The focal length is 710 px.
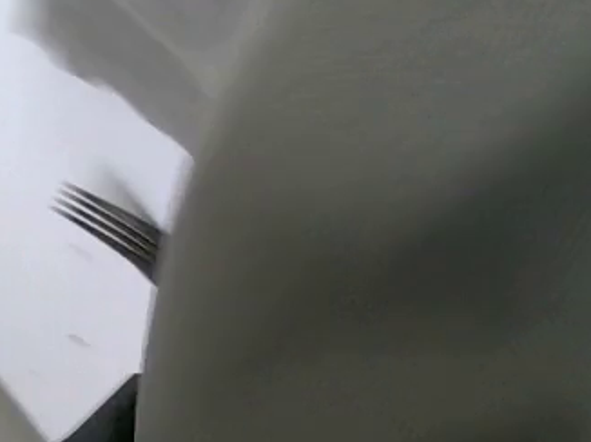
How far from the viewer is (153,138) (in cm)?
30.6

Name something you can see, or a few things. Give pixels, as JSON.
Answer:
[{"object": "cloth", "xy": [486, 211]}]

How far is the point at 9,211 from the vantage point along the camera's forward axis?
384 millimetres

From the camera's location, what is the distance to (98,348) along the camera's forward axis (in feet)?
1.260

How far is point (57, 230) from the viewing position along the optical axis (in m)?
0.367

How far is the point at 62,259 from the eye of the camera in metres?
0.374
